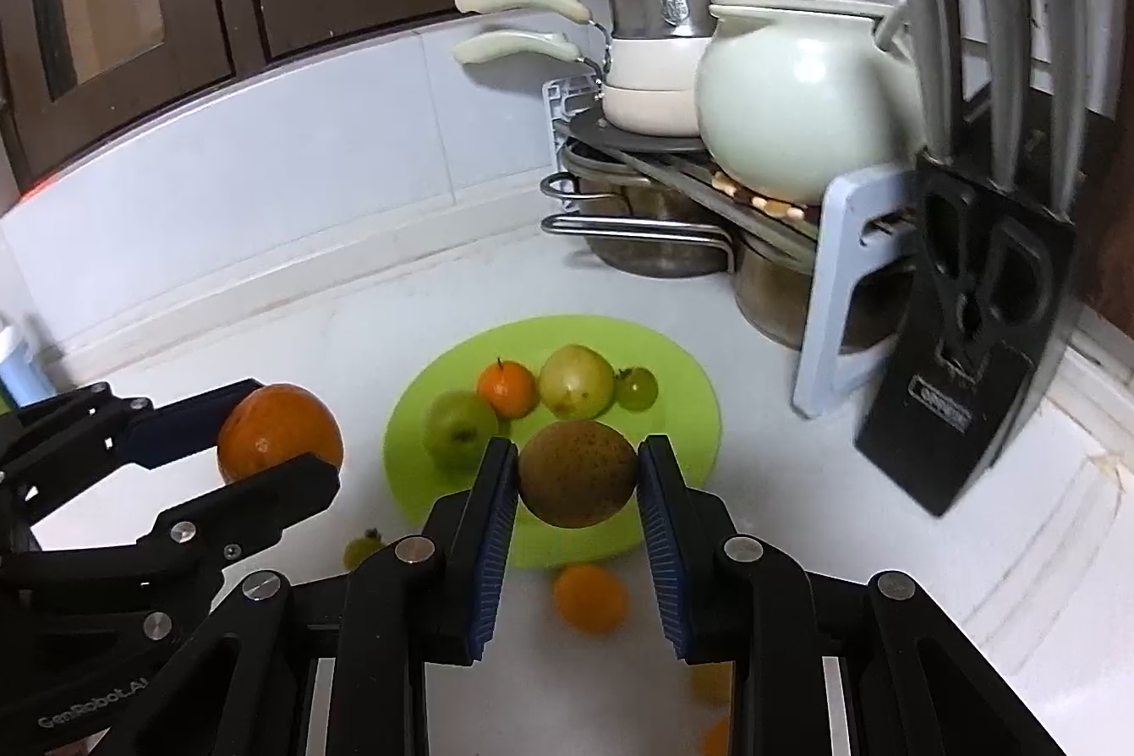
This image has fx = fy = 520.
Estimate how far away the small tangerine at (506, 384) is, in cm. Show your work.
True span: about 4.2 cm
Edge pixels: (488, 366), (531, 411)
Span in pixels = sqrt((531 - 488)^2 + (411 - 366)^2) = 62 px
Depth = focal length * true span / span in pixels = 520 * 4.2 / 62 = 35.2 cm
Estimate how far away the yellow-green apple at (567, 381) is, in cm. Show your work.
True span: about 5.1 cm
Edge pixels: (537, 381), (616, 381)
Span in pixels = 616 - 537 = 79 px
Depth = focal length * true span / span in pixels = 520 * 5.1 / 79 = 33.6 cm
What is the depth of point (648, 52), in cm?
39.9
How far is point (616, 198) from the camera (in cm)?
45.4
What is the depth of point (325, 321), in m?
0.500
